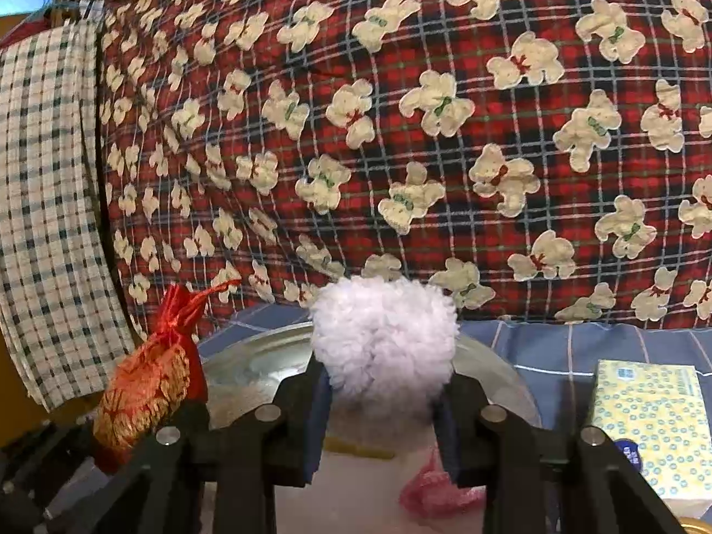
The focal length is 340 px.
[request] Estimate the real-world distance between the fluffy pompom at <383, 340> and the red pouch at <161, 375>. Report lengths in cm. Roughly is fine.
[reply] Best guess: 11 cm.
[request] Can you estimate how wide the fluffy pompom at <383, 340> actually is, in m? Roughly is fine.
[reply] 0.04 m, roughly.
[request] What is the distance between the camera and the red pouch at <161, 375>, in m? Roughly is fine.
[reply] About 0.13 m.
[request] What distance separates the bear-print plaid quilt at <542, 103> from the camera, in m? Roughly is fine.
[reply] Around 0.27 m.
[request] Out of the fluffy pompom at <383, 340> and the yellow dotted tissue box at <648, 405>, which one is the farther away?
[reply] I'd go with the yellow dotted tissue box.
